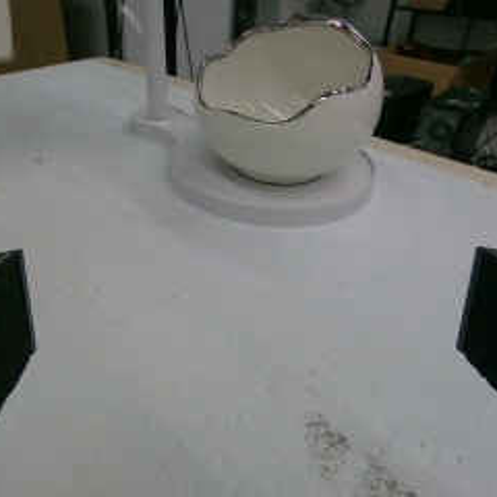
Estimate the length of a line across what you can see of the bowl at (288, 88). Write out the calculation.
Real size ≈ 12.5 cm
Edge pixels: (195, 101), (382, 101)
Size in pixels = 382 - 195 = 187 px
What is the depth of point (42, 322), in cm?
23.6
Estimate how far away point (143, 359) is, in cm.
21.6
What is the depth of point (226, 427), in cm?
18.6
